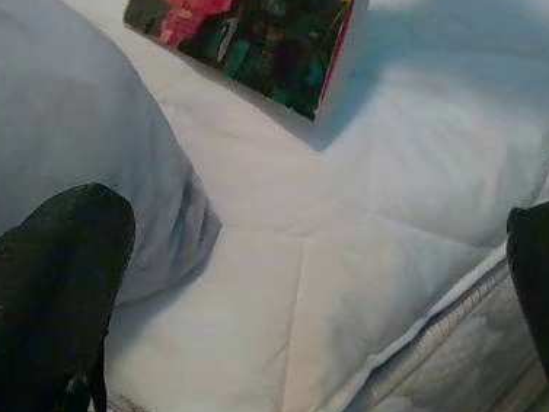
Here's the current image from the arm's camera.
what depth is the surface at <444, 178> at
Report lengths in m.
0.346 meters or so.
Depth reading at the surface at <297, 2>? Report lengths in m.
Looks like 0.314 meters.
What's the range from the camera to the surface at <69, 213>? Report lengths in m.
It's roughly 0.086 meters from the lens.
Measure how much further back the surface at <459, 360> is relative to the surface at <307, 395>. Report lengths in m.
Something like 0.096 meters.
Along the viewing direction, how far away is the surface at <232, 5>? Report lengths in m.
0.352 meters or so.
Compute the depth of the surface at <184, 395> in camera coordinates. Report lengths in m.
That's 0.294 meters.
